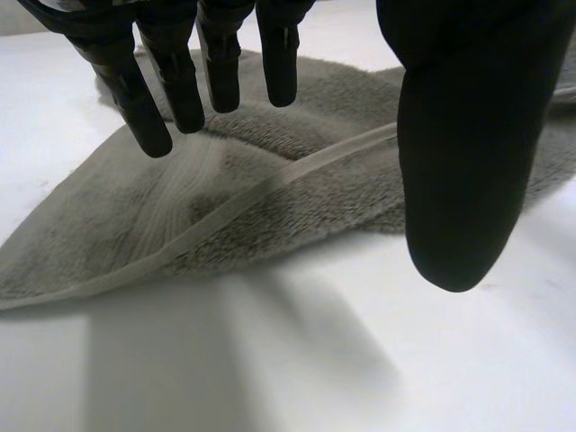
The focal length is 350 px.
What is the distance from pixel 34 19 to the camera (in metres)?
0.620

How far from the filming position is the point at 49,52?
514 mm

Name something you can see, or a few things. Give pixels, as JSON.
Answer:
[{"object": "flat woven hem", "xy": [297, 172]}]
